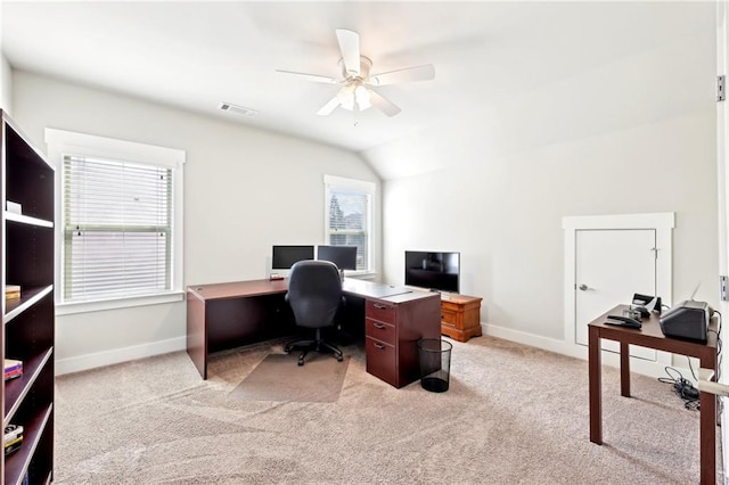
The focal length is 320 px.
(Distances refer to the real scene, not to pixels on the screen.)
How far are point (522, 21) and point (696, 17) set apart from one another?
1.12 m

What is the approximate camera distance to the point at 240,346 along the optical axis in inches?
150

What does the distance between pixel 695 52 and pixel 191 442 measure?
4.47 metres

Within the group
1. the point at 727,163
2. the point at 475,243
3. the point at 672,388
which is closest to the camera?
the point at 727,163

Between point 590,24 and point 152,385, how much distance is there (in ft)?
14.4

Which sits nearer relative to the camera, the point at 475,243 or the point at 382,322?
the point at 382,322

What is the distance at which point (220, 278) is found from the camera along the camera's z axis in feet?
12.8

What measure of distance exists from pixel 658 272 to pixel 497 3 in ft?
9.12

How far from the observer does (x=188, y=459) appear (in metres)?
1.90

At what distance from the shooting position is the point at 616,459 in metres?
1.88

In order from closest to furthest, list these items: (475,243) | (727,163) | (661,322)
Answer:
1. (727,163)
2. (661,322)
3. (475,243)

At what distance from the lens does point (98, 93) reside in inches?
124

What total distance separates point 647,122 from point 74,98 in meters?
5.39

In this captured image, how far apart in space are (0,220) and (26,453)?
0.94 m

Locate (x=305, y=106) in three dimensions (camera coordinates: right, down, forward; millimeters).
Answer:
(-643, -1492, 3498)

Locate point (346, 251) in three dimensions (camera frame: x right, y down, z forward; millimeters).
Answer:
(-234, 113, 4223)

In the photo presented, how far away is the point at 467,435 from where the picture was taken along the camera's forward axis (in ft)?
6.93

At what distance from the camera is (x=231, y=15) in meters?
2.11

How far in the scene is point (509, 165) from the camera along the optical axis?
403cm

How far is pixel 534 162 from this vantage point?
380cm

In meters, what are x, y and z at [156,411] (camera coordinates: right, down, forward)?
(-1.57, 1.28, 2.41)

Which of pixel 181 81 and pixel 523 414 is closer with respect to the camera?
pixel 523 414

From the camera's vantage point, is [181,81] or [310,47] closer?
[310,47]
